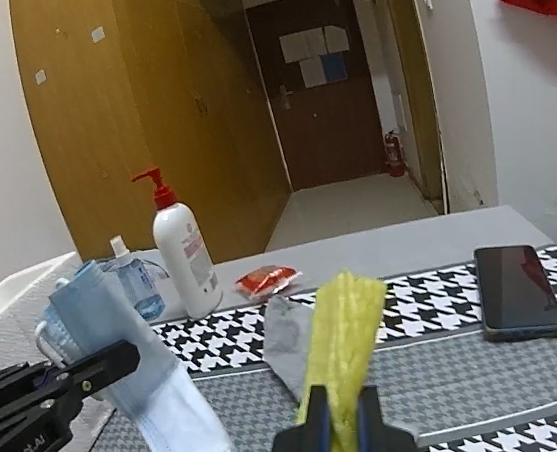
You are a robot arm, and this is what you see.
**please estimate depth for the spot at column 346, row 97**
371.4 cm.

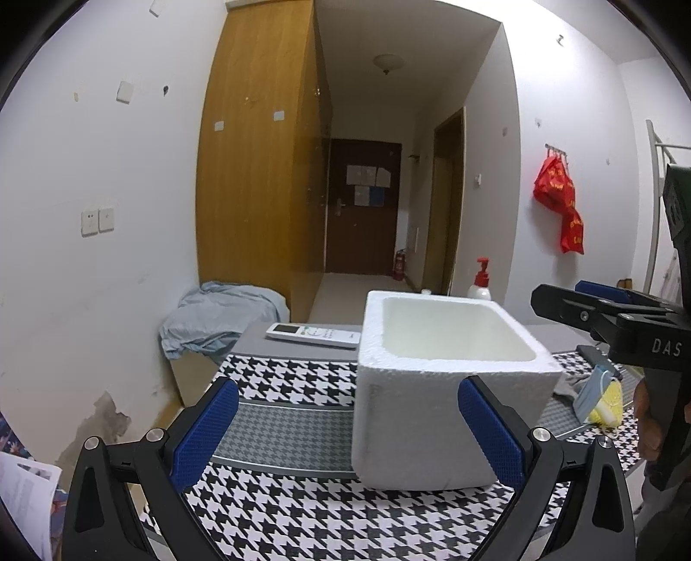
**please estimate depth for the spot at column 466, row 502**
20.1 cm.

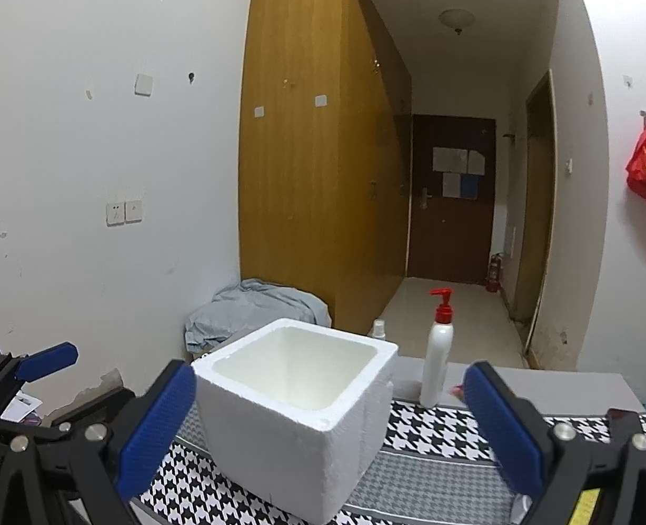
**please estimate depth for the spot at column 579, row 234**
127.8 cm.

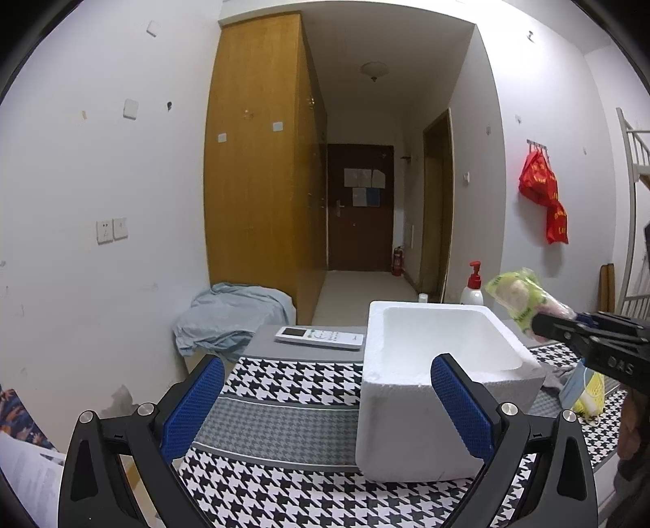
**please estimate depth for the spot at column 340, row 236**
395.1 cm.

